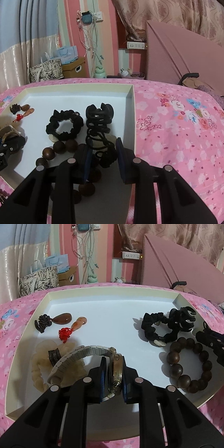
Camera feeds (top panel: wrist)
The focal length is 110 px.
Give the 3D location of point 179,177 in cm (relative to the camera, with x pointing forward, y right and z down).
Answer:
(5.3, 4.9, 4.5)

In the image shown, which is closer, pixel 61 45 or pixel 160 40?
pixel 160 40

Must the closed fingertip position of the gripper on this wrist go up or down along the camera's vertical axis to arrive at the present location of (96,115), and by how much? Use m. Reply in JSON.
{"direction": "up", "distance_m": 0.033}

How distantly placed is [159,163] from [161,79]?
2.560ft

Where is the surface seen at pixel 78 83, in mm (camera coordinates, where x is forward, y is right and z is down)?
(231, -77, -66)

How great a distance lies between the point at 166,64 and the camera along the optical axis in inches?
26.43

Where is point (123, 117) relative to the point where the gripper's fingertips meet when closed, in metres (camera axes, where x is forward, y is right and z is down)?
(0.064, 0.030, -0.028)

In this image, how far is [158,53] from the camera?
0.638m

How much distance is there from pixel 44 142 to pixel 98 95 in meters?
0.153

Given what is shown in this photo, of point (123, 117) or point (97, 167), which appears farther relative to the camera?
point (123, 117)

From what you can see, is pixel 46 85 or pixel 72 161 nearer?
pixel 72 161

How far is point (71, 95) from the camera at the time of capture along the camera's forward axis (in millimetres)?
249

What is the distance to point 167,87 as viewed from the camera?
0.864ft

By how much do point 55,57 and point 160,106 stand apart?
103.2 cm

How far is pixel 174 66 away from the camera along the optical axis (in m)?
0.663

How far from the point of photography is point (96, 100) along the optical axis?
23.2 centimetres

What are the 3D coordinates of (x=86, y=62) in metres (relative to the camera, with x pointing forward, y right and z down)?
(0.890, -0.233, -0.467)

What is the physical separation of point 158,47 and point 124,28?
0.308 meters

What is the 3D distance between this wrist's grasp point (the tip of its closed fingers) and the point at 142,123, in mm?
75

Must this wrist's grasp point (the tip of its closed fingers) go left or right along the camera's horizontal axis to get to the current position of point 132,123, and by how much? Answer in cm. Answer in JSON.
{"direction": "right", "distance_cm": 3.8}

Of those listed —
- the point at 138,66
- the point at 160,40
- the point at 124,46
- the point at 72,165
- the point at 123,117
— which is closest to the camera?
the point at 72,165

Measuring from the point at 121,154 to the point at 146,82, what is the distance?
246 mm

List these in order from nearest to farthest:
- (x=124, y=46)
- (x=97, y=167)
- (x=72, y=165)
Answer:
(x=72, y=165), (x=97, y=167), (x=124, y=46)

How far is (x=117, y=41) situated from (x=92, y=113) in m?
0.843

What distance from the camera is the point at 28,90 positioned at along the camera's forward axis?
256mm

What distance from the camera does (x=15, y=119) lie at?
196mm

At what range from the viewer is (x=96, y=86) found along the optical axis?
23.0 cm
